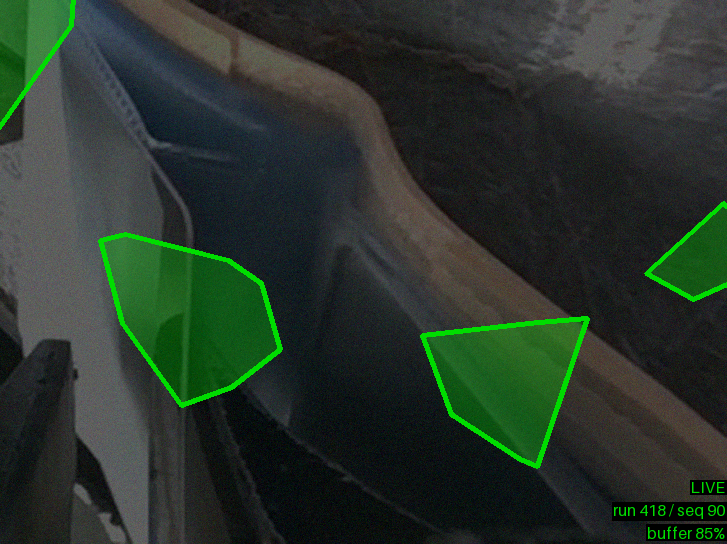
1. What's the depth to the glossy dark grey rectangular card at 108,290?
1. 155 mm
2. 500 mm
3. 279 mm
1. 155 mm
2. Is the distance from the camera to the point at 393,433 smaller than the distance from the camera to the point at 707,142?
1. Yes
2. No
2. No
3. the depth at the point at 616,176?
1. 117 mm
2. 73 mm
1. 117 mm
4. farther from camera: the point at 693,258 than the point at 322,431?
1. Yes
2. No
2. No
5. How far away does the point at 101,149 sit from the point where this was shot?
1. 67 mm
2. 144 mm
2. 144 mm
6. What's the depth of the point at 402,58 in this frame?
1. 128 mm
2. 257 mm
1. 128 mm
